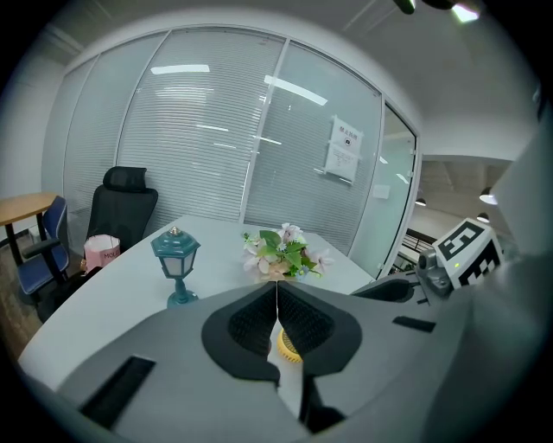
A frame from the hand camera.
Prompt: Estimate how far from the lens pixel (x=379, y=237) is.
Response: Around 147.8cm.

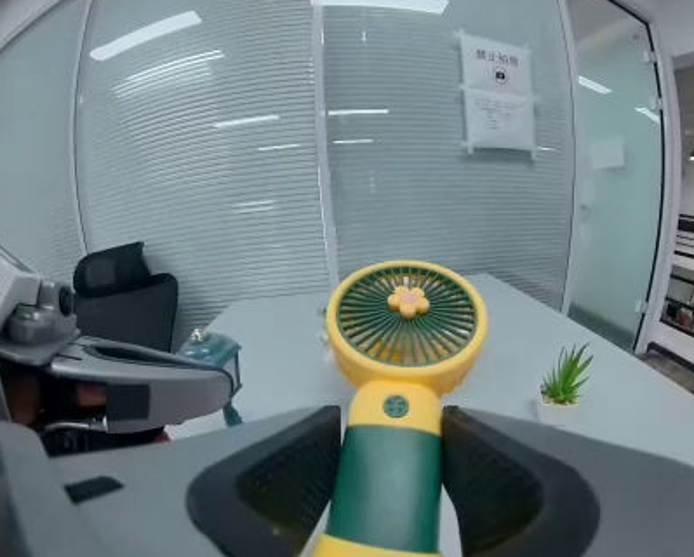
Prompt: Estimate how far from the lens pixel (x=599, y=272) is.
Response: Around 139.6cm.

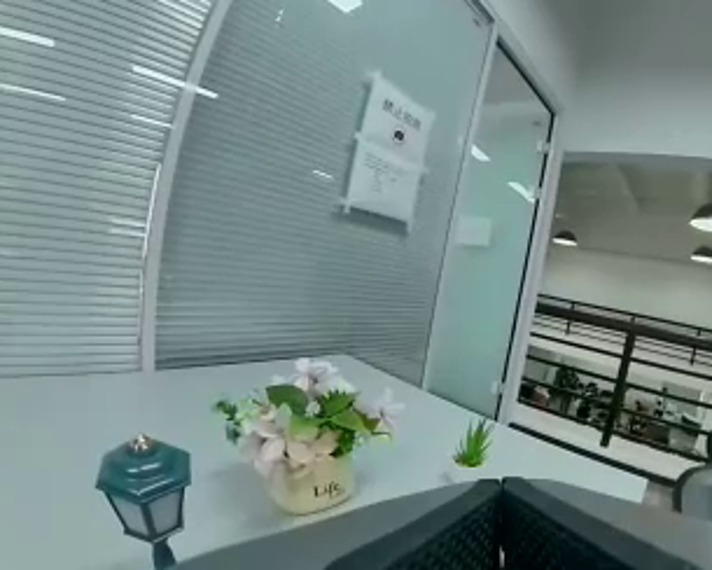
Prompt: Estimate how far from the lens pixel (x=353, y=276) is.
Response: Around 127.3cm.

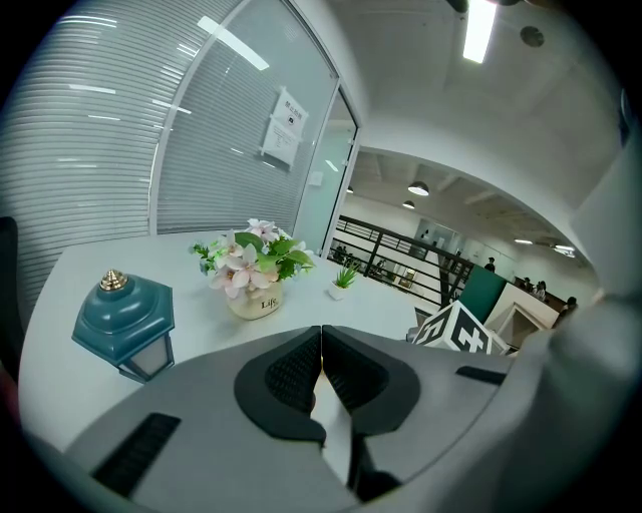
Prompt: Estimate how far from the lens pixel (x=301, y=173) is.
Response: Around 120.4cm.

